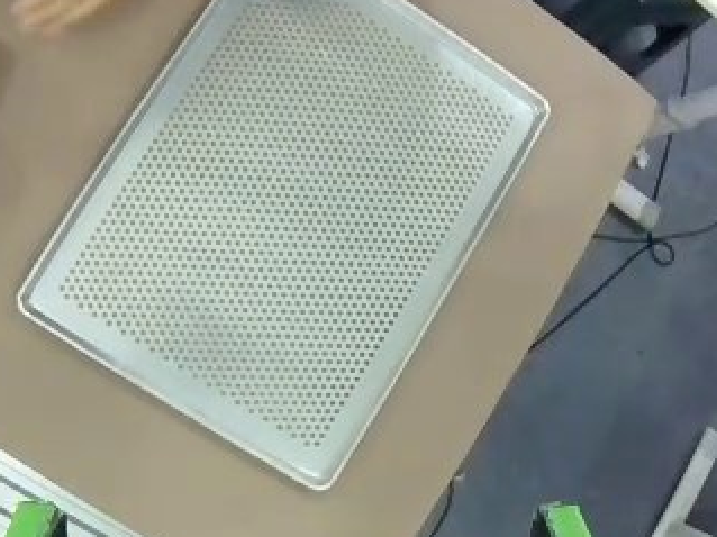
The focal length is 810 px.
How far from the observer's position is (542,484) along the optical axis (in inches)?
66.73

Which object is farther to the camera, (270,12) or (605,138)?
(605,138)

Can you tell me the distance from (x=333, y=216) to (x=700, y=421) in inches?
56.10

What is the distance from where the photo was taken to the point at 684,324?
177.4 centimetres

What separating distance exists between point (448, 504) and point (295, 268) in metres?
1.118

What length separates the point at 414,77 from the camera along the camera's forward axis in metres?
0.710

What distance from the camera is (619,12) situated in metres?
1.341

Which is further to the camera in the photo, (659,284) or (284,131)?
(659,284)

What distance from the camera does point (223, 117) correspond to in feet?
2.205

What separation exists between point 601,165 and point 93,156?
0.462 metres

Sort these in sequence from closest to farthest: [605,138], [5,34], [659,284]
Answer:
[5,34] → [605,138] → [659,284]

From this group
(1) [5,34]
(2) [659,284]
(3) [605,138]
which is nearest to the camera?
(1) [5,34]

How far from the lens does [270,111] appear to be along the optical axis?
2.235ft

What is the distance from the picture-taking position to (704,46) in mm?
1805

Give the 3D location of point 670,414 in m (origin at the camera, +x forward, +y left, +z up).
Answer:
(1.762, -0.723, -0.329)

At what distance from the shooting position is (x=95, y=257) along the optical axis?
64.5 centimetres

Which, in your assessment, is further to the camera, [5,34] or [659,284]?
[659,284]

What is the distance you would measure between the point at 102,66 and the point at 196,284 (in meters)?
0.204

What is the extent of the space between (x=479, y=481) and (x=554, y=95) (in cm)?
111.3

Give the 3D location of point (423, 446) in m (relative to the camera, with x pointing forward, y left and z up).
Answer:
(0.702, -0.058, -0.155)

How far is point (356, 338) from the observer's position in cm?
68.9

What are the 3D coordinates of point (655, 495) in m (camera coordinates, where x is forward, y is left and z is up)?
(1.750, -0.693, -0.517)

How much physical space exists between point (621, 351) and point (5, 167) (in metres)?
1.437
